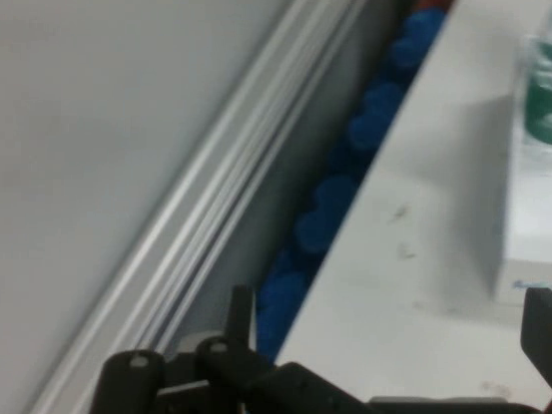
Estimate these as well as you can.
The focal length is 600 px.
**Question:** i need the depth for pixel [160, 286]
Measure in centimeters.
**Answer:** 49.0 cm

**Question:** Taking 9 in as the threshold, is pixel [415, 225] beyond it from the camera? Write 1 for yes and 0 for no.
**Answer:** 1

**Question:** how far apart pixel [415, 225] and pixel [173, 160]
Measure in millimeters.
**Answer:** 213 mm

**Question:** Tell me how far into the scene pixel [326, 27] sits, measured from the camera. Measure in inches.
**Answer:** 25.2 in

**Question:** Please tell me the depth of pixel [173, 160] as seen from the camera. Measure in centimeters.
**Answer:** 52.1 cm

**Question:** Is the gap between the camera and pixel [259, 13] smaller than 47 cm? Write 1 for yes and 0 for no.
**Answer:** 0

